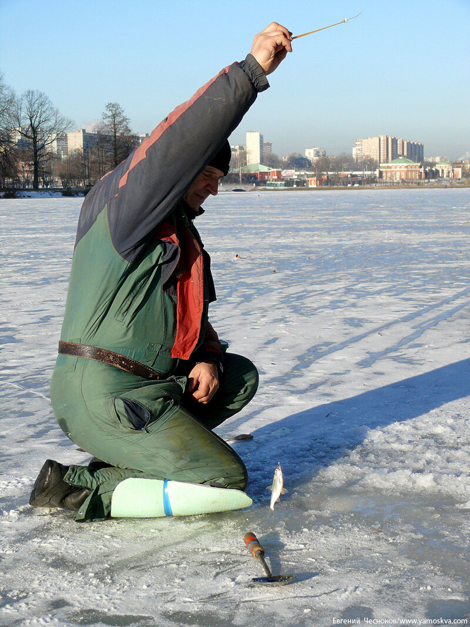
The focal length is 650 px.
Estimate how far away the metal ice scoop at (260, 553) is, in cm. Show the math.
Edge pixels: (244, 534), (291, 581)
Actual size ≈ 20.4 cm
Size in the image = √((291 - 244)² + (581 - 534)²) = 66 px
Distance = focal length · actual size / size in the image = 650 · 20.4 / 66 = 200.9 cm
